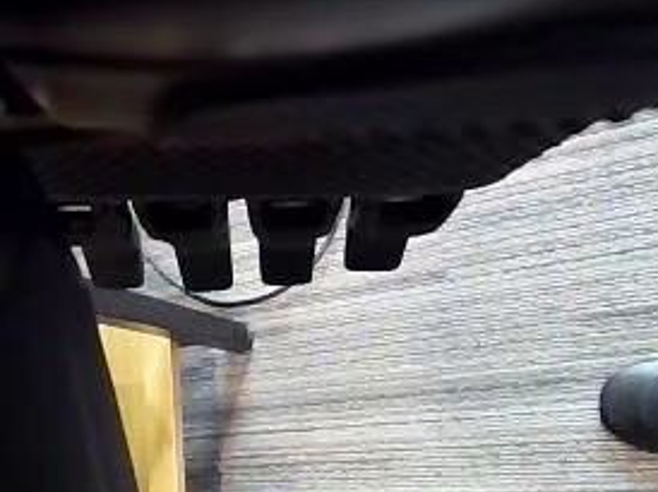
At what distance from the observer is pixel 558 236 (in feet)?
2.013

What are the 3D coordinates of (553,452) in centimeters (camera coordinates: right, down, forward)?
(17.1, 15.9, 57.5)

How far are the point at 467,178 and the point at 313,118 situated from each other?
25mm

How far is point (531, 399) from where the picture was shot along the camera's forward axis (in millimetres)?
590

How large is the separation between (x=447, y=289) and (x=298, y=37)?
23.34 inches

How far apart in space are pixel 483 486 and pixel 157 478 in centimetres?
26.6

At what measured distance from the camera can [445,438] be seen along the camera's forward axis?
0.606m

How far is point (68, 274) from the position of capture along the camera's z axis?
60 millimetres

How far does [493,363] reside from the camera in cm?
60.7

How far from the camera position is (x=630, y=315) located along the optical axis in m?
0.582

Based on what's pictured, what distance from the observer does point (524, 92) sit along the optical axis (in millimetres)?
60

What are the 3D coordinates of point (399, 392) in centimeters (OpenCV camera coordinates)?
(6.0, 12.5, 62.8)

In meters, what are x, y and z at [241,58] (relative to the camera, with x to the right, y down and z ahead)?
(-0.006, -0.013, 0.052)

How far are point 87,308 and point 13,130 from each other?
0.018 metres

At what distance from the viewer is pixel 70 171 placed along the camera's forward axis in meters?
0.063

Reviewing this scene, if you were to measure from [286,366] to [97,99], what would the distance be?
63.0 cm

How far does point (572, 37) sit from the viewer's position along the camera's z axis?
0.055m
